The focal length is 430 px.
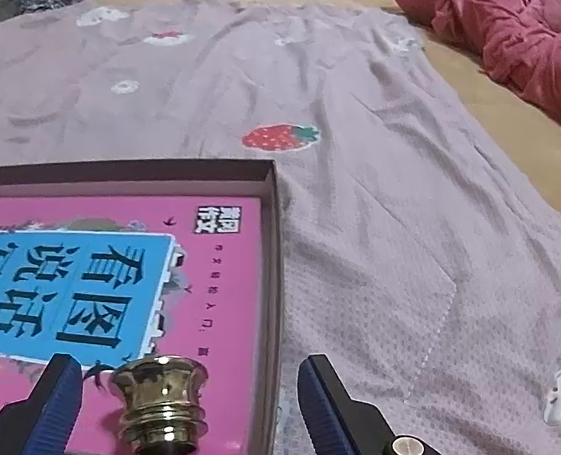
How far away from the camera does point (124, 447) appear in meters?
0.17

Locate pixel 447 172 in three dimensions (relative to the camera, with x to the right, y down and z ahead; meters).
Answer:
(0.157, -0.051, 0.382)

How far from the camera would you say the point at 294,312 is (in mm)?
246

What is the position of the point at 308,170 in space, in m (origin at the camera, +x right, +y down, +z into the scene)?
(0.024, -0.048, 0.371)

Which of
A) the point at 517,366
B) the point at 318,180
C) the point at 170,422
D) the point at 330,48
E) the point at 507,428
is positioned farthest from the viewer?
the point at 330,48

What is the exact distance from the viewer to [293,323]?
0.24 meters

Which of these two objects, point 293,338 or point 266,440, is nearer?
point 266,440

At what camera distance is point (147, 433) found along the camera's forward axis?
148 millimetres

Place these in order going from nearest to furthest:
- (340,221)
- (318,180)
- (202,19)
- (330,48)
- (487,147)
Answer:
(340,221), (318,180), (487,147), (330,48), (202,19)

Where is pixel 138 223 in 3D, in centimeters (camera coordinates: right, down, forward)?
(-10.1, -0.3, 30.0)

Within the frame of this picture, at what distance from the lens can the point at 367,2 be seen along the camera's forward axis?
1086 millimetres

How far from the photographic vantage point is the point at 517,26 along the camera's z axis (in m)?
0.62

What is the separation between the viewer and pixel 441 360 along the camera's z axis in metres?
0.23

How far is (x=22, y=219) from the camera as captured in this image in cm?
29.9

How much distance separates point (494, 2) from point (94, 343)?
0.83 metres

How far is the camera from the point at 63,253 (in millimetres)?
269

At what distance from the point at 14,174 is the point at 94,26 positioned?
0.58 metres

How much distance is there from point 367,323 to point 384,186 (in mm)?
151

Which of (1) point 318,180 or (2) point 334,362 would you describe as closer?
(2) point 334,362

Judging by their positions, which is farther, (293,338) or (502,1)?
(502,1)

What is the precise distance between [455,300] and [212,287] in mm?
154

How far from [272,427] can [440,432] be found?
0.322 feet

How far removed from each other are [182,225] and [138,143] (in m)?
0.14
